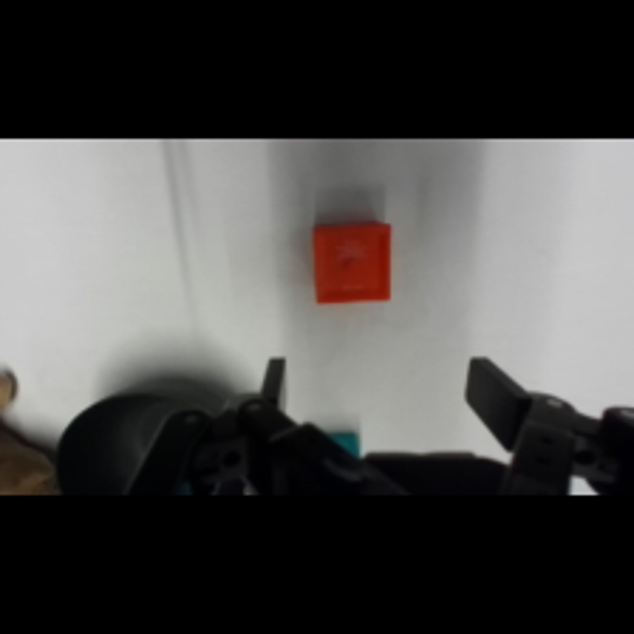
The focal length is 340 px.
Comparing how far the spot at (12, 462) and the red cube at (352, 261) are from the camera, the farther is the spot at (12, 462).
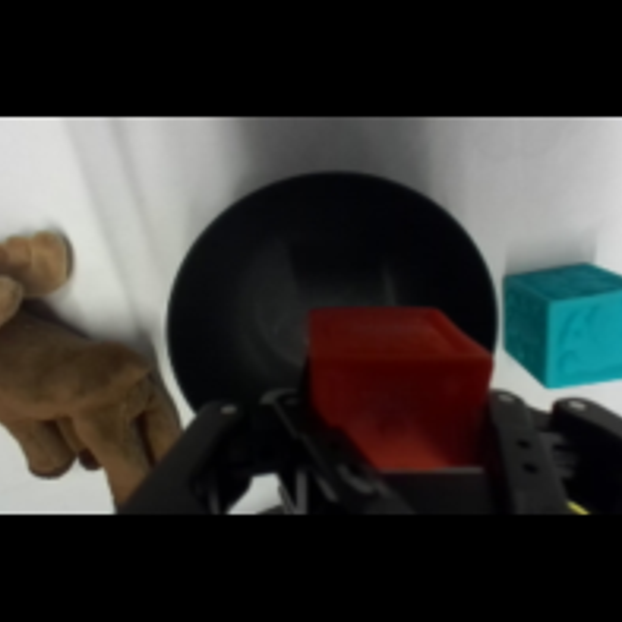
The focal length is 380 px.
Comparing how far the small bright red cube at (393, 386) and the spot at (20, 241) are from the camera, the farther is the spot at (20, 241).
